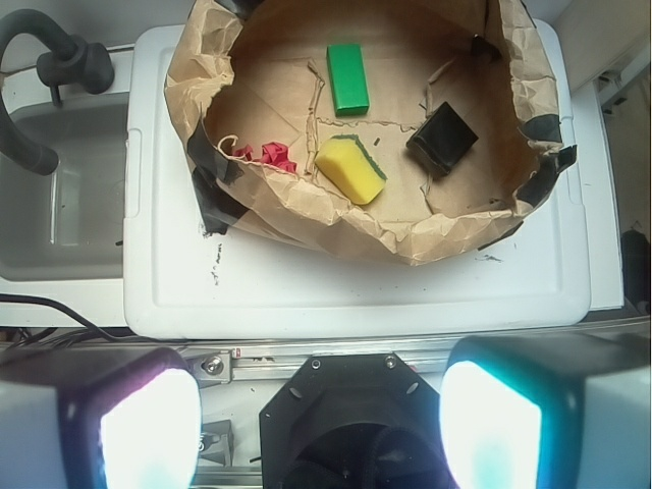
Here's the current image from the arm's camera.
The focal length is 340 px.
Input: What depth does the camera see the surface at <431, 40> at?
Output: 30 cm.
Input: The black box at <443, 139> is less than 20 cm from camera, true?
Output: No.
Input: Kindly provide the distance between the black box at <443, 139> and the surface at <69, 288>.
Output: 36 cm.
